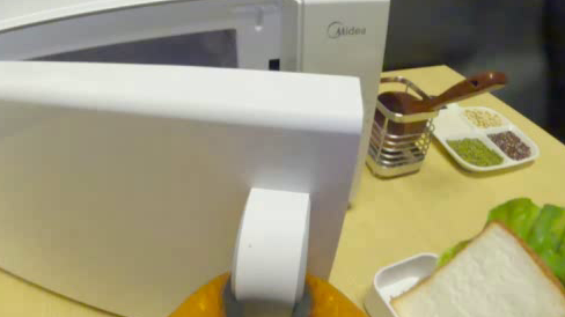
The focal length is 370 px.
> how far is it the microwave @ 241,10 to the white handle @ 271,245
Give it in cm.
21 cm.
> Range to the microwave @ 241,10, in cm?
27 cm.
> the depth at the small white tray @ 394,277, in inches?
12 in.
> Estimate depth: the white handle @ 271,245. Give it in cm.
12 cm.
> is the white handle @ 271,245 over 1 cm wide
Yes.
